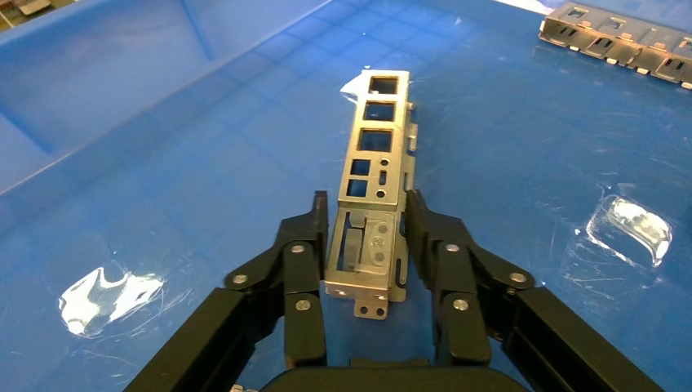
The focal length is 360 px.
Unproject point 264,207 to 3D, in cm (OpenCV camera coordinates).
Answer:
(-4.5, 0.4, 19.7)

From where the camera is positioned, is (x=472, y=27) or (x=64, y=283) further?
(x=472, y=27)

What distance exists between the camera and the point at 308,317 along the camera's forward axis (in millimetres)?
90

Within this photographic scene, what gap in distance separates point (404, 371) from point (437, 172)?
0.143 m

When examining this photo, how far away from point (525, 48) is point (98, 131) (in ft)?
0.994

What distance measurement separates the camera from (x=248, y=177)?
210 mm

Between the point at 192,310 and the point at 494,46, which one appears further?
the point at 494,46

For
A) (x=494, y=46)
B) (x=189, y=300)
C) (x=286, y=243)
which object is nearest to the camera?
(x=286, y=243)

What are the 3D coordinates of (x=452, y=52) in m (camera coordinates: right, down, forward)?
(0.076, -0.107, 0.256)

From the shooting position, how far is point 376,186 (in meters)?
0.165

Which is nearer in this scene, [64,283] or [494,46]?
[64,283]

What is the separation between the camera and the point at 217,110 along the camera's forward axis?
245 millimetres

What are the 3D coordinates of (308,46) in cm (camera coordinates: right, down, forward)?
(-3.0, -12.0, 27.6)

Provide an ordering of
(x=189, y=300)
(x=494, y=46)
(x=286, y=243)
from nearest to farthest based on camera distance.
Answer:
(x=286, y=243) → (x=189, y=300) → (x=494, y=46)

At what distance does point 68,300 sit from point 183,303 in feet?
0.203

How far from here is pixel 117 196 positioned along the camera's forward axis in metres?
0.211

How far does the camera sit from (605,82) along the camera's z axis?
0.226 meters

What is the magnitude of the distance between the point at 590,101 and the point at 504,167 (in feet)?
0.259

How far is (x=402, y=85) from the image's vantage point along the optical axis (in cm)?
20.3

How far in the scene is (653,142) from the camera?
0.646 ft

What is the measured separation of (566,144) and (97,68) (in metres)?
0.289

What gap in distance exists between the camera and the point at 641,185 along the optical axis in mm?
183

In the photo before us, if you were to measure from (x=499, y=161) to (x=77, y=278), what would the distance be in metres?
0.236
